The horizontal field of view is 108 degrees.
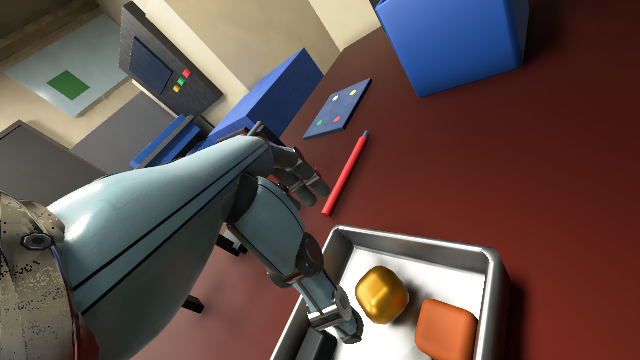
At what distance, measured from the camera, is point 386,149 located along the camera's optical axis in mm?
424

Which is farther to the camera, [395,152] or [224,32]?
[224,32]

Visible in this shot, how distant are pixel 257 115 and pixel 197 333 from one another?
3.266ft

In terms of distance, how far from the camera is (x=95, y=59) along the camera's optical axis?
576.5cm

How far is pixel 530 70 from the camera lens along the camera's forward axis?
33.4 cm

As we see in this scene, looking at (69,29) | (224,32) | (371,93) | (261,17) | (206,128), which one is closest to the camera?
(371,93)

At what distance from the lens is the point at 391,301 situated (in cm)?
21.8

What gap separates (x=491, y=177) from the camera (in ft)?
0.887

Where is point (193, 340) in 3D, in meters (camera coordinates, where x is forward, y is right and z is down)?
(0.422, -0.228, 0.289)

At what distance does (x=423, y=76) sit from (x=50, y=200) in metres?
7.819

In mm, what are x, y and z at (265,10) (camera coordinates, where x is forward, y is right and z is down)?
(1838, -428, -1330)

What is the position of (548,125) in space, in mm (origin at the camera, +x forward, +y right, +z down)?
(267, 261, -62)

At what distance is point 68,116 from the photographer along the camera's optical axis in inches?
217.29

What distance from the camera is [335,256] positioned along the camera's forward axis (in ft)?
0.990

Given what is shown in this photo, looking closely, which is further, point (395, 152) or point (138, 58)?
point (138, 58)

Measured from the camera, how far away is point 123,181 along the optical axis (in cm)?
6.3

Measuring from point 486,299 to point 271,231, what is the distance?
16.2cm

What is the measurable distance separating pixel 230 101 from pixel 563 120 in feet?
6.759

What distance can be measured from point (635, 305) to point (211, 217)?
266mm

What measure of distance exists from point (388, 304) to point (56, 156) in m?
7.868

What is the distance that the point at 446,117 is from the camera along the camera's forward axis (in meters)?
0.380

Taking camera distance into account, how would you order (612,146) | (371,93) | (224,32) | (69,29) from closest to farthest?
(612,146)
(371,93)
(224,32)
(69,29)

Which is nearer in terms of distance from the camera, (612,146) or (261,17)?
(612,146)
